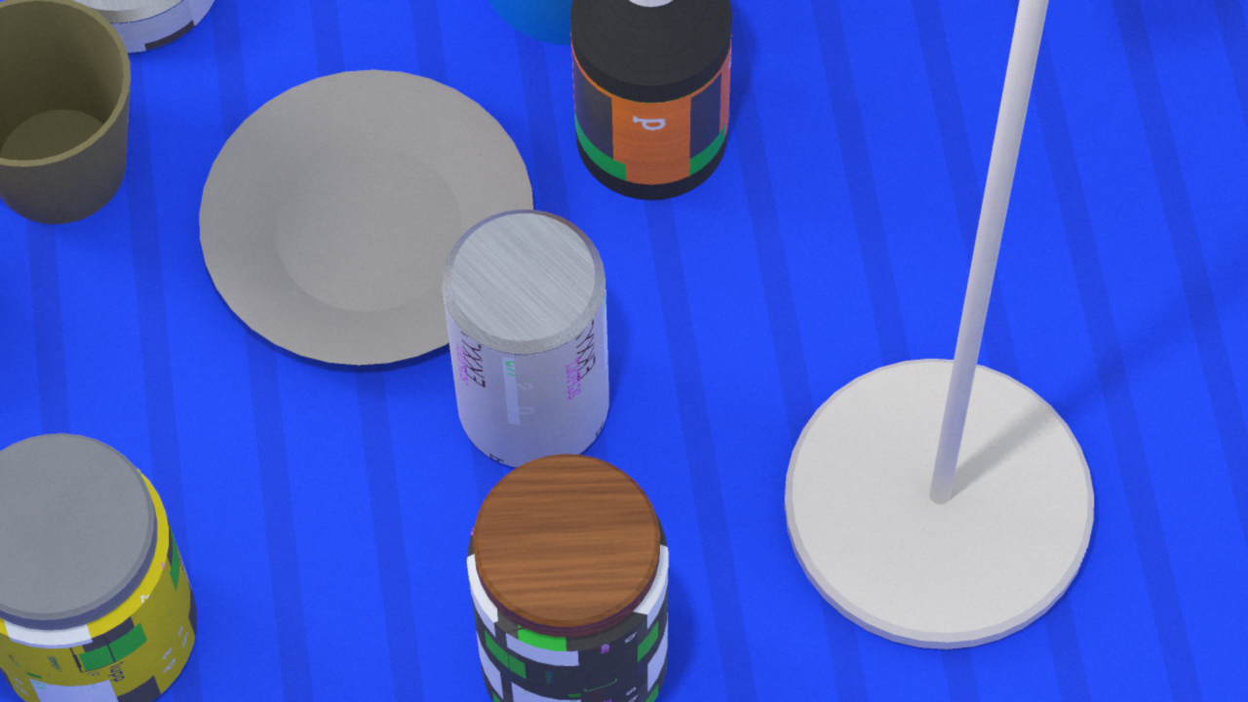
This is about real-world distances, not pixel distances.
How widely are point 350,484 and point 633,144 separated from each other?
0.192m

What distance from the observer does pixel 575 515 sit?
4.208 feet

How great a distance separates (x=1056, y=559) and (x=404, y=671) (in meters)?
0.279

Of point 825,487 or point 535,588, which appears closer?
point 535,588

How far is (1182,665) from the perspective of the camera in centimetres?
139.6

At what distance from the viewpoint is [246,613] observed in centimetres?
141.1

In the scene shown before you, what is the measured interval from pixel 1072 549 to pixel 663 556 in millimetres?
206

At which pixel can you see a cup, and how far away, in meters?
(60,109), 1.515 meters

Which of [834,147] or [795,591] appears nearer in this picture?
[795,591]

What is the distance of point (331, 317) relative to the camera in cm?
146.3

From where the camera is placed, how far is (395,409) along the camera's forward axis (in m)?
1.452

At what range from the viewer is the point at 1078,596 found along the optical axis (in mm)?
1411

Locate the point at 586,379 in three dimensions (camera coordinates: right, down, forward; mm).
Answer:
(-16, 12, 1379)

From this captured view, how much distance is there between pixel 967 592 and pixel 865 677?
56mm

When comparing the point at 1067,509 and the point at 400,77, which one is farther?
the point at 400,77

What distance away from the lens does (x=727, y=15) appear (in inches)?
55.77

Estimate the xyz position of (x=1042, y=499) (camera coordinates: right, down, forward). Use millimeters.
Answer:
(178, 63, 1415)

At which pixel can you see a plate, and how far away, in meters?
[354,212], 1.490 meters

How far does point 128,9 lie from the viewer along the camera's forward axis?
59.11 inches
